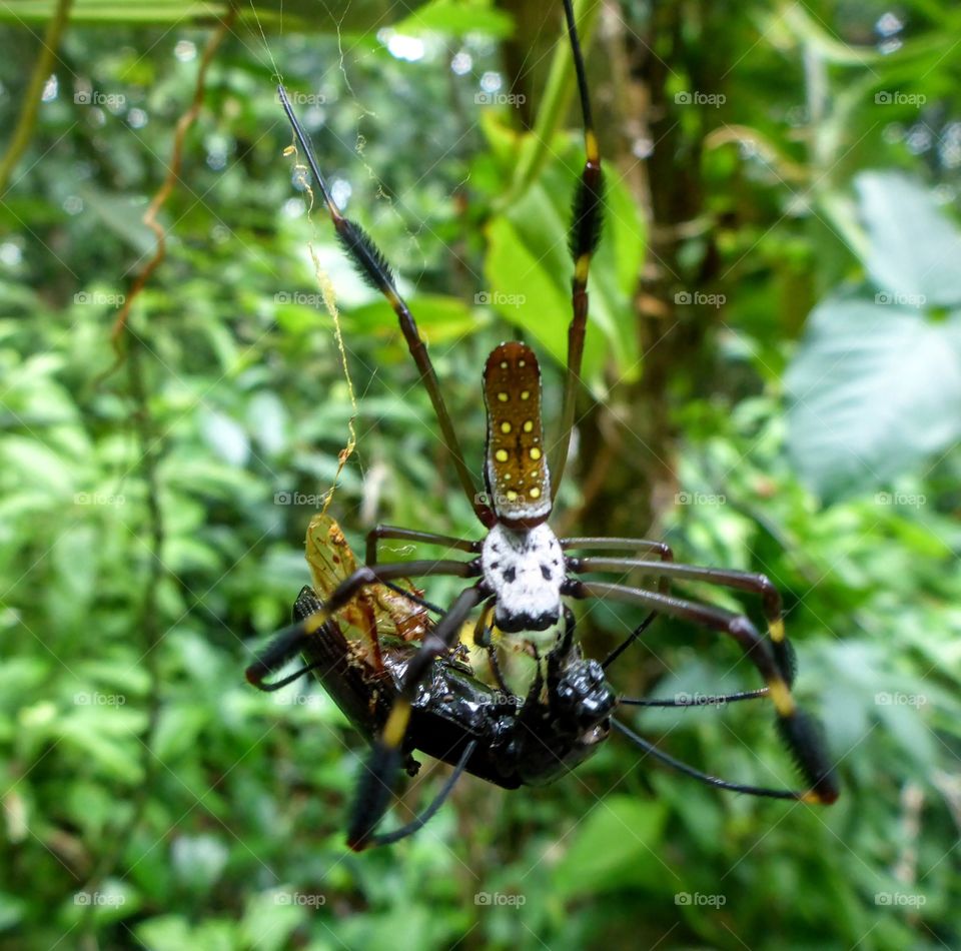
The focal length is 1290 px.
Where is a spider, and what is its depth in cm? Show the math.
Pixel: (455, 689)
Edges: (279, 637), (788, 793)
Span in pixels = sqrt((788 - 279)^2 + (793 - 637)^2) = 532 px
Real span ≈ 6.1 cm
Depth = focal length * real span / span in pixels = 1290 * 6.1 / 532 = 14.8 cm
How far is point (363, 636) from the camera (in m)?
0.155
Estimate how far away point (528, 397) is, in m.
0.152
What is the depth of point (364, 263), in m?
0.158
